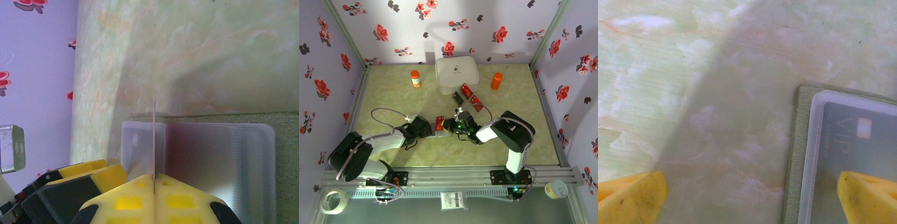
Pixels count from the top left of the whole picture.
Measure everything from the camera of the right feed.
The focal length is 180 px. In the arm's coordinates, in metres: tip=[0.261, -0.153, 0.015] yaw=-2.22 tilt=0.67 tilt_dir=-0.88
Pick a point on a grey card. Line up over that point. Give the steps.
Grey card: pixel (859, 144)
Going straight down, the gripper lands at: (747, 167)
Gap right in the picture: about 0.066 m
Gap up in the picture: about 0.012 m
Picture right, in the arm's axes = (cos(yaw), sin(yaw)) = (cos(-2.22), sin(-2.22)) = (-0.605, -0.797)
Picture up, in the arm's axes = (-sin(yaw), cos(yaw)) = (0.797, -0.605)
Move = gap right * picture right + gap up * picture up = 0.066 * (-0.605, -0.797) + 0.012 * (0.797, -0.605) = (-0.030, -0.060) m
Target = tip + move = (0.261, -0.153) + (-0.030, -0.060) = (0.231, -0.213) m
Length of the move = sqrt((-0.030)^2 + (-0.060)^2) = 0.067 m
Lined up before moving (within 0.02 m)? 0.067 >= 0.02, so no
